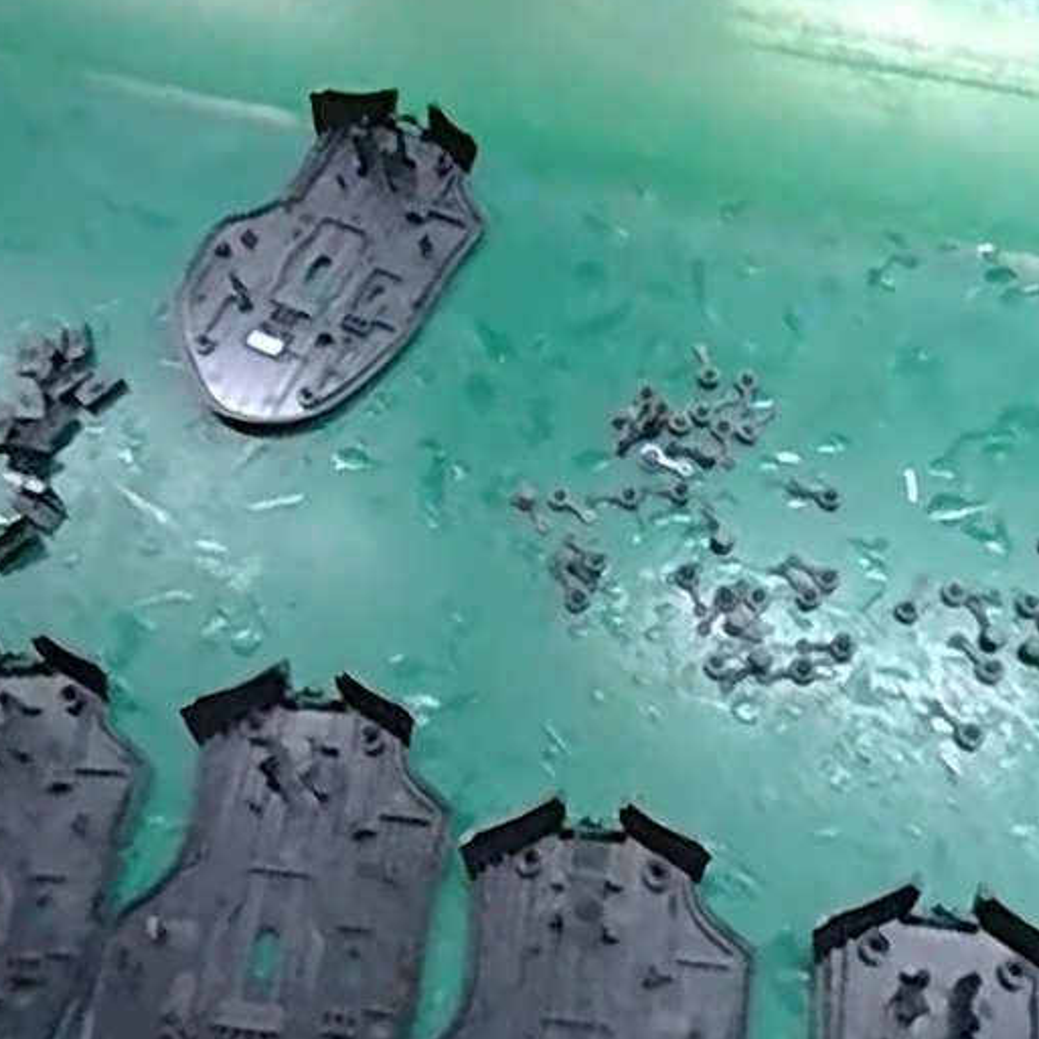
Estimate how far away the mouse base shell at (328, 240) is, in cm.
39.4
